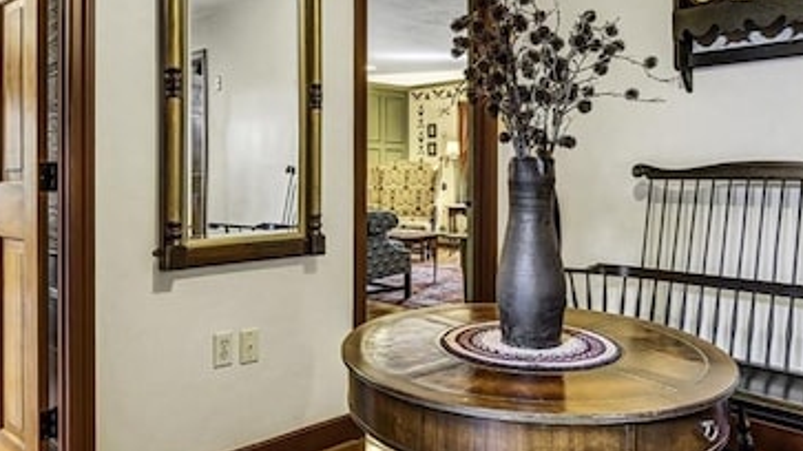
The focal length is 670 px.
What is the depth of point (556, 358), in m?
1.423
